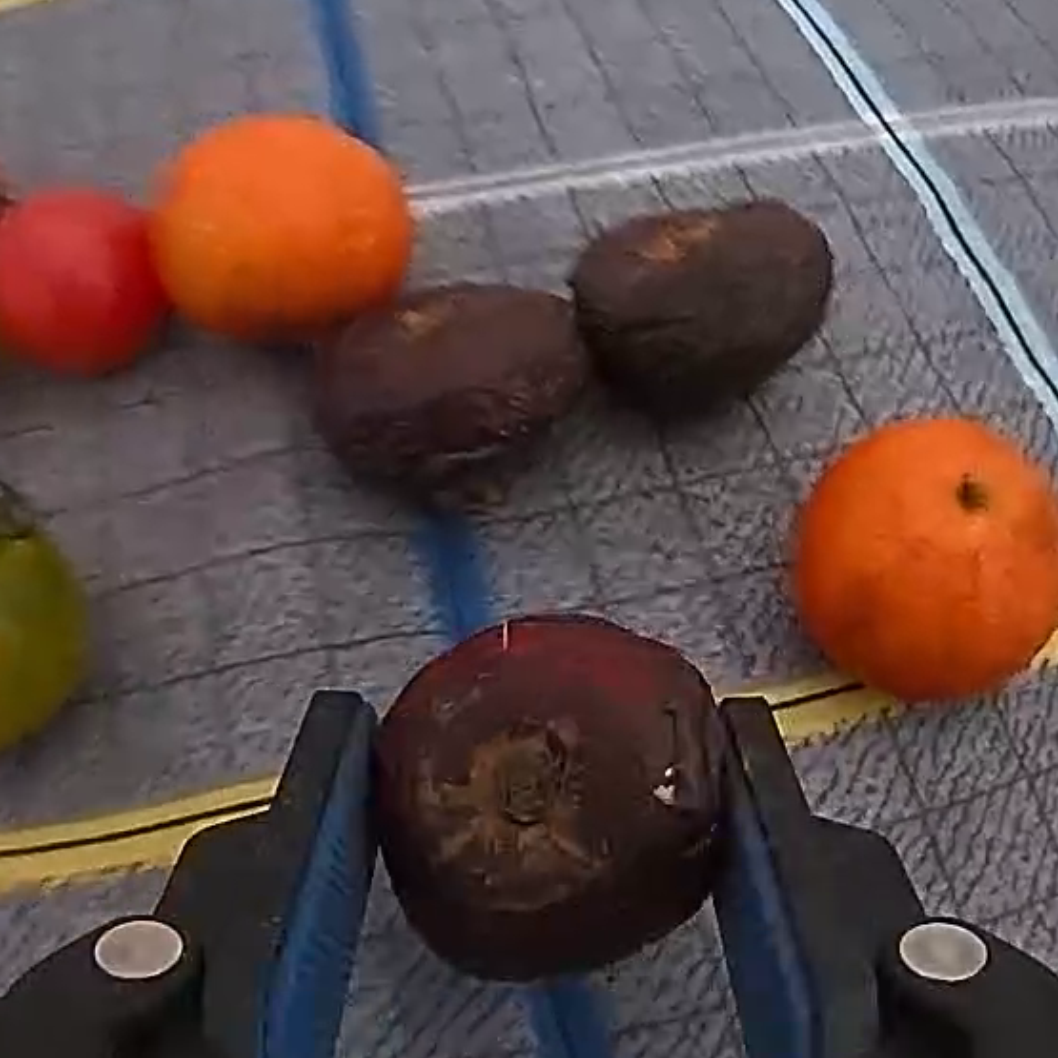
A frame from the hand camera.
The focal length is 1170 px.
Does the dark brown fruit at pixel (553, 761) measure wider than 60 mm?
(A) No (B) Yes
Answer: A
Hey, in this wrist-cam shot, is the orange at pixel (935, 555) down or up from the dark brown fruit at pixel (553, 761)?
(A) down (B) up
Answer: B
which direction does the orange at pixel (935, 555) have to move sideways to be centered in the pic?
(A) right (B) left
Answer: B
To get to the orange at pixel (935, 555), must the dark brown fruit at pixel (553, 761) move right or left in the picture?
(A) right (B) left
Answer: A
